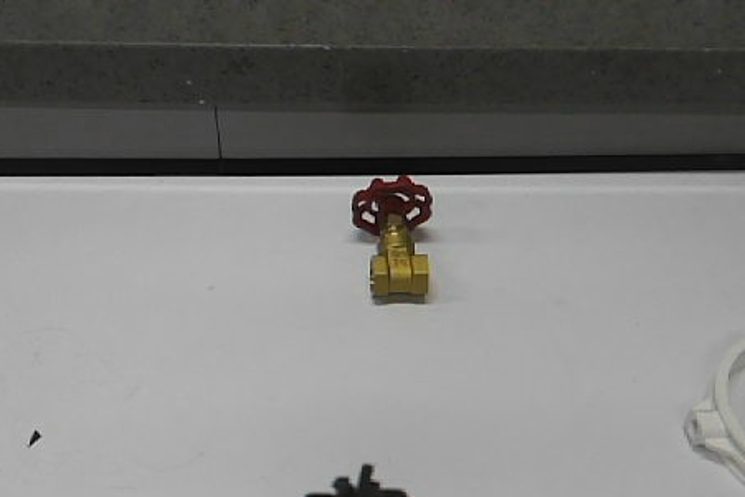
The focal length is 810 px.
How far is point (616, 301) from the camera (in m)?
0.50
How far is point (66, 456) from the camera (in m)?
0.41
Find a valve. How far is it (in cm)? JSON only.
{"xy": [390, 207], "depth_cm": 50.8}
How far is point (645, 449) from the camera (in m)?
0.42
